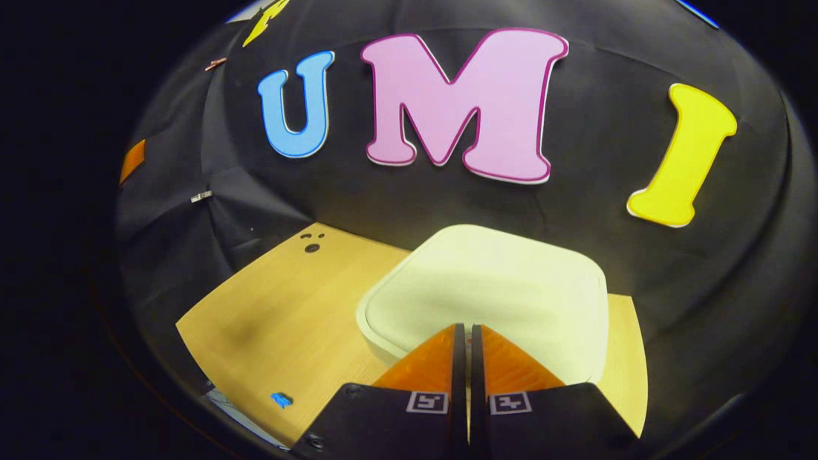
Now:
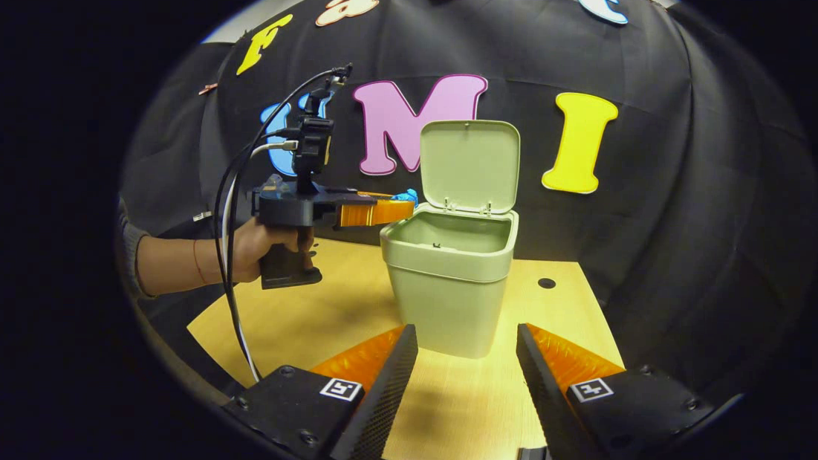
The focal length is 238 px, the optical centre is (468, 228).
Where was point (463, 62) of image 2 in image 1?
[529, 15]
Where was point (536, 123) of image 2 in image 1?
[634, 119]
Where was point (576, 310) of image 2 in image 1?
[618, 372]
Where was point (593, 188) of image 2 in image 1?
[686, 221]
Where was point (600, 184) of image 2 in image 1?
[694, 217]
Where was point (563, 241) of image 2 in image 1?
[624, 275]
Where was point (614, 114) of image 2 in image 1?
[733, 128]
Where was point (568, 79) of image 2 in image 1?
[680, 65]
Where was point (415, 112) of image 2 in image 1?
[449, 78]
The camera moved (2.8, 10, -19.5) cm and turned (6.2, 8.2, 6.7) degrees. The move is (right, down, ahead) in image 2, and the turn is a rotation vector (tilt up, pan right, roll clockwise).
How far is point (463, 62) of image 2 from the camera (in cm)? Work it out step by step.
In image 1: (529, 15)
Lens distortion: too large to triangulate
Depth ~ 43.3 cm
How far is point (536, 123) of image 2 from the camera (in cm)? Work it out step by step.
In image 1: (634, 119)
Lens distortion: too large to triangulate
Depth ~ 50.0 cm
